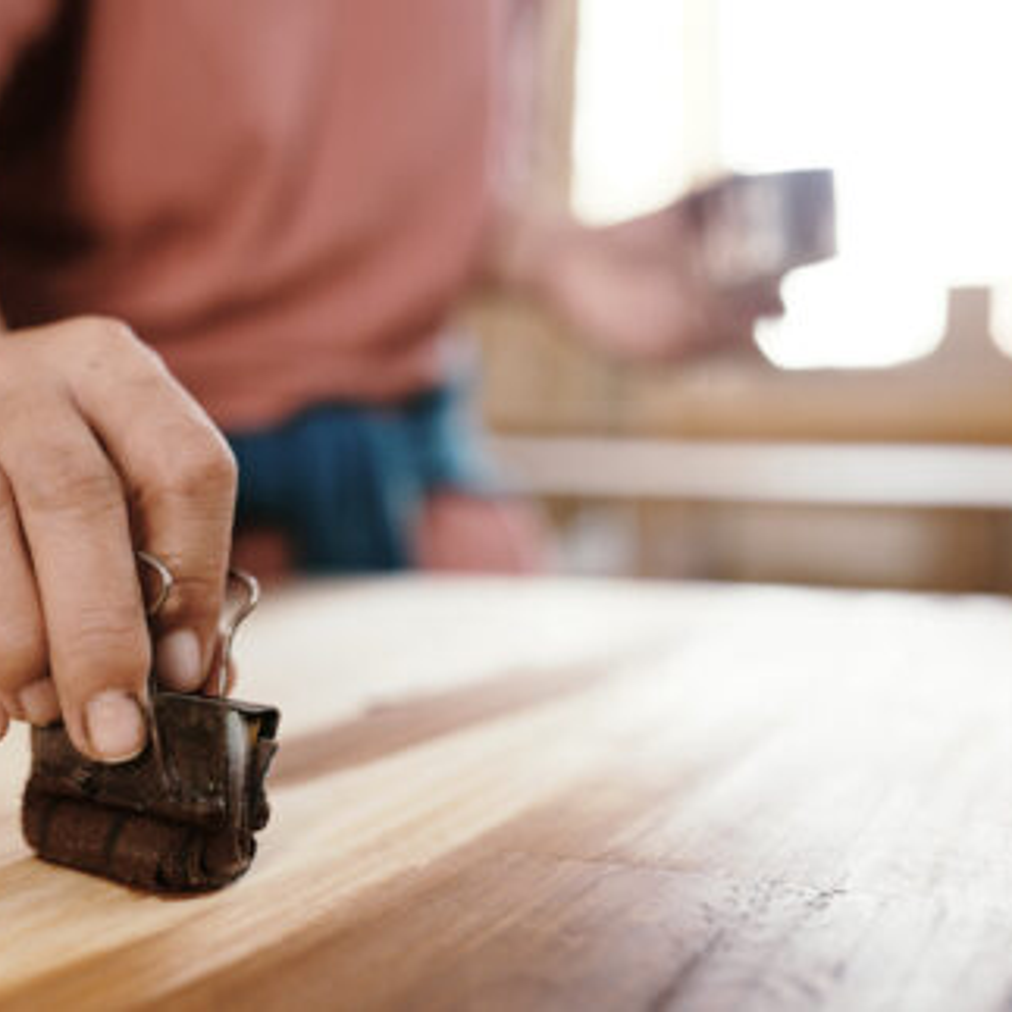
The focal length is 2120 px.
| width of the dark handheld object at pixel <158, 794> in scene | 5.2 centimeters. |
